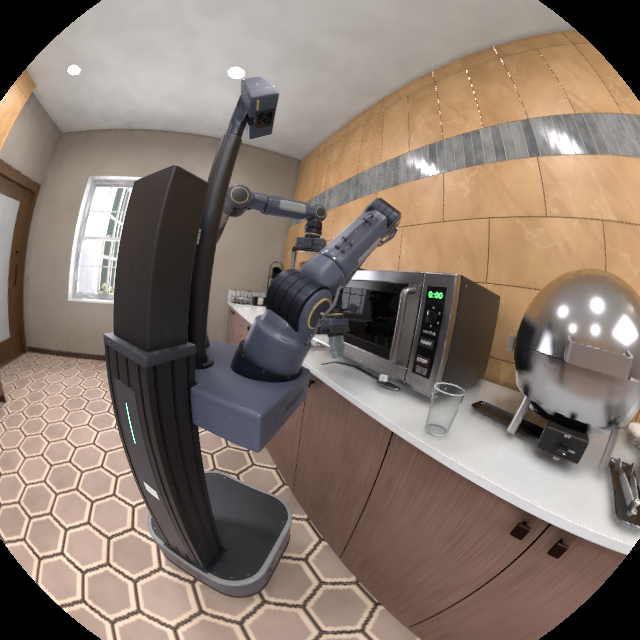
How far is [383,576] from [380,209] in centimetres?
110.4

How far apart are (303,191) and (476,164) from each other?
7.224 feet

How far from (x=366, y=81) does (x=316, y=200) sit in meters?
1.372

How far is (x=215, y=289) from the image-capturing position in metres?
2.589

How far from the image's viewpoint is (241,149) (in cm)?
234.8

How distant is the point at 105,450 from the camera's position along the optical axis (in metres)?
0.847

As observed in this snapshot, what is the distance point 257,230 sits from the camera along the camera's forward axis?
2708 millimetres

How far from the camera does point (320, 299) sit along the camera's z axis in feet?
1.449

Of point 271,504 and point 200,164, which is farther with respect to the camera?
point 200,164

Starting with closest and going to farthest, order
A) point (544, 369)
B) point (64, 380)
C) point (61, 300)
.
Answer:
point (544, 369)
point (64, 380)
point (61, 300)

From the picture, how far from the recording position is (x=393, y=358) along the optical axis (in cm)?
63.7

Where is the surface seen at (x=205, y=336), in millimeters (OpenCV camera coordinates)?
(-249, 36, 465)

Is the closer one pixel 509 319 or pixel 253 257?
pixel 509 319

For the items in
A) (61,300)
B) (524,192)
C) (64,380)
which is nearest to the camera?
(524,192)

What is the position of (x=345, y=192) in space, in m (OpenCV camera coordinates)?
(0.223, -1.116, 1.828)

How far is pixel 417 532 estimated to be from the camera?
363mm

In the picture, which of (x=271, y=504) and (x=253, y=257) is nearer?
(x=271, y=504)

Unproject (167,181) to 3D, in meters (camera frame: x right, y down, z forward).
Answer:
(-0.224, -0.204, 0.249)

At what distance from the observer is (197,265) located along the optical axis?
0.422 metres

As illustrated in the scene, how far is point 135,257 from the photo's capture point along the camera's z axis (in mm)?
275

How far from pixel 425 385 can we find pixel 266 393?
43.4 cm

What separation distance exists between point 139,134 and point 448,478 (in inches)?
151.74

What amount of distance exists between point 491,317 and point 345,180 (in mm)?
1729
